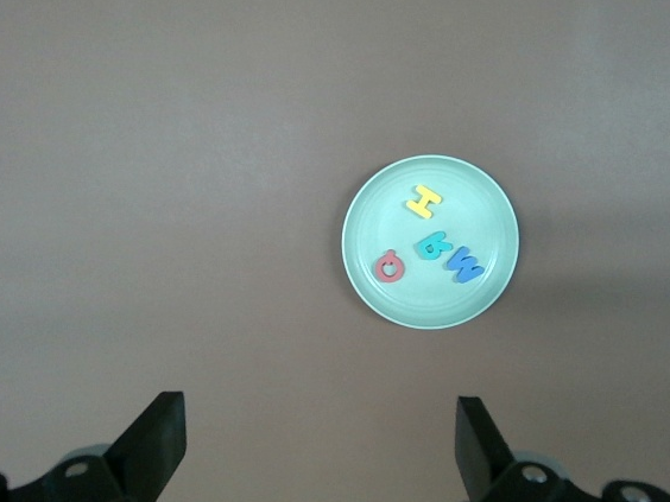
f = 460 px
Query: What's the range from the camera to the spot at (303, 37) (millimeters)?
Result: 522
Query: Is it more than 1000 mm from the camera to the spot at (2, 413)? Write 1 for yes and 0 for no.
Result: 0
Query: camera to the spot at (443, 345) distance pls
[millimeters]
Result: 560
